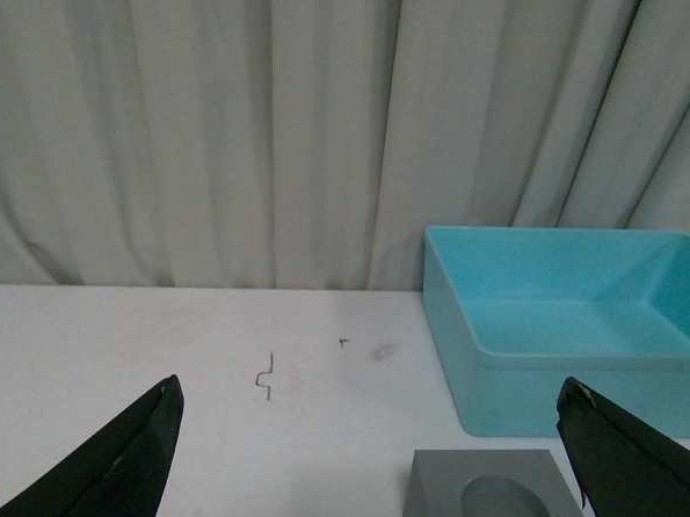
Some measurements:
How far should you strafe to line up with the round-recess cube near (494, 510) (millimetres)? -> right 98 mm
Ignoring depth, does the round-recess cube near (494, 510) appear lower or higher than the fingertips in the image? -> lower
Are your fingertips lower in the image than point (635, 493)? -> no
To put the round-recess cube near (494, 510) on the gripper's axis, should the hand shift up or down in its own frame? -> down
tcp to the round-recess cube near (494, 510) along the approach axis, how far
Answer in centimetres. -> 9.5 cm
